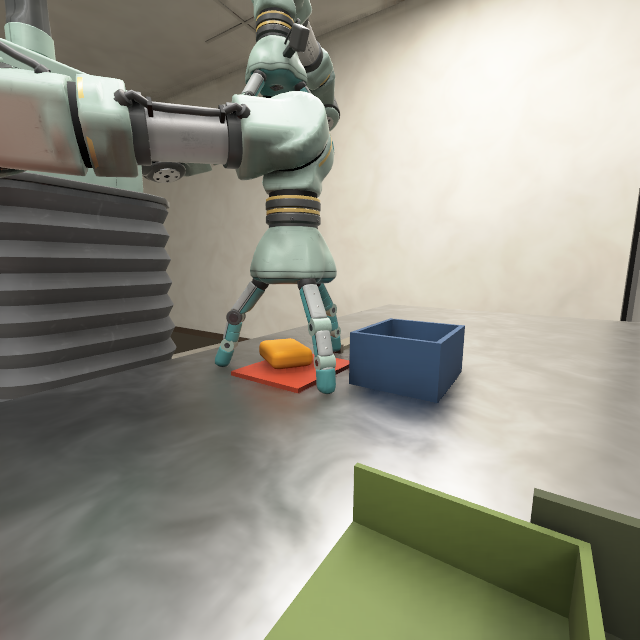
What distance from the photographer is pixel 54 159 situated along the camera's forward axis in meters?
0.271

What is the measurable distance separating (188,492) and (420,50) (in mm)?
3490

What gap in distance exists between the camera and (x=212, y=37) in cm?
320.6

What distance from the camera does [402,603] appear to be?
0.386 feet

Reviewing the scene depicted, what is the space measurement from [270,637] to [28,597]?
9.7 centimetres

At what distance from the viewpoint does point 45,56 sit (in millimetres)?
582

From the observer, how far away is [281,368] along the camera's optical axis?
389 mm

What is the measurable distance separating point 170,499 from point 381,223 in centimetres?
313.0

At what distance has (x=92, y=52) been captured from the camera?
11.343 ft

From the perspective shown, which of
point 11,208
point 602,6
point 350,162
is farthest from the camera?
point 350,162

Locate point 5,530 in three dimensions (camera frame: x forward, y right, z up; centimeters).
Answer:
(16.1, -14.7, -9.8)

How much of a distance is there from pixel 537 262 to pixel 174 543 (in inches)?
114.42

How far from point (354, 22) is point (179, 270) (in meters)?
3.410

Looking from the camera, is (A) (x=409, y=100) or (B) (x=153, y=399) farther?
(A) (x=409, y=100)

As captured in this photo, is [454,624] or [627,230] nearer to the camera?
[454,624]

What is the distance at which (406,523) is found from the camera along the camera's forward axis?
0.140m

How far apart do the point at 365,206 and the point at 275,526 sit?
3.229 meters

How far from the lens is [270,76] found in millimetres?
505

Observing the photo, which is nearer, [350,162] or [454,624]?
[454,624]

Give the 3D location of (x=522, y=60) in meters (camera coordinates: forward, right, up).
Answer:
(2.391, 1.401, 1.795)

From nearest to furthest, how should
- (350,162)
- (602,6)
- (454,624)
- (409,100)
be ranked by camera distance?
(454,624) < (602,6) < (409,100) < (350,162)

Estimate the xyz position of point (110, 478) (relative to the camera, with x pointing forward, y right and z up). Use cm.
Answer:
(20.1, -12.2, -9.2)

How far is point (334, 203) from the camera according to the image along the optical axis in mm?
3323
